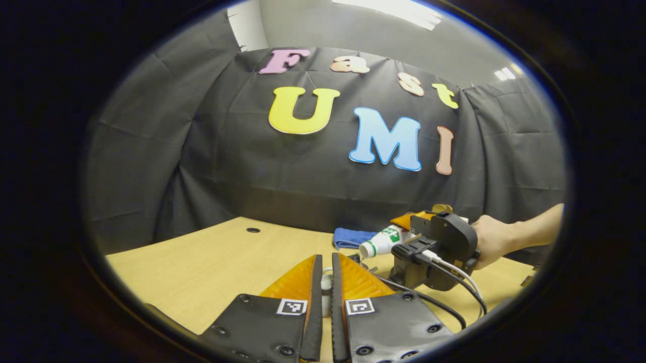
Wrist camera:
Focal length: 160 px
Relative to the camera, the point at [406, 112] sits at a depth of 735 millimetres.
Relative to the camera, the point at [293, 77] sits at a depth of 739 millimetres.
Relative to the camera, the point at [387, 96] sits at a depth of 740 millimetres.
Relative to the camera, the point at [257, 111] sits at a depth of 707 millimetres.
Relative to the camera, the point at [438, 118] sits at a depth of 740 millimetres.
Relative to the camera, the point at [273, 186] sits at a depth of 709 millimetres.
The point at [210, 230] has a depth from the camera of 476 millimetres.
